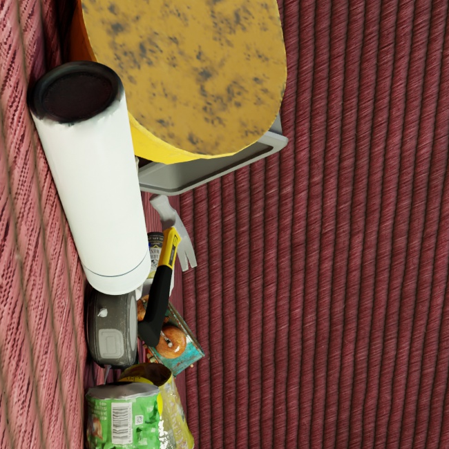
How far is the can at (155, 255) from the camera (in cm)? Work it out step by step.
Edge pixels: (151, 232), (148, 294)
True span parallel to the image plane ≈ 10.2 cm
Span in the image = √((151 − 148)² + (294 − 232)²) = 62 px
Focal length ≈ 630 px
Depth = focal length × true span ÷ span in the image = 630 × 10.2 ÷ 62 = 103.6 cm
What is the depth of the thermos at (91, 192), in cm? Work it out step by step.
Edge pixels: (65, 64), (138, 288)
True span parallel to the image plane ≈ 19.3 cm
Span in the image = √((138 − 65)² + (288 − 64)²) = 236 px
Depth = focal length × true span ÷ span in the image = 630 × 19.3 ÷ 236 = 51.5 cm
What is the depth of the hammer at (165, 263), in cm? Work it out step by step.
Edge pixels: (166, 196), (151, 346)
True span parallel to the image plane ≈ 22.2 cm
Span in the image = √((166 − 151)² + (346 − 196)²) = 151 px
Depth = focal length × true span ÷ span in the image = 630 × 22.2 ÷ 151 = 92.6 cm
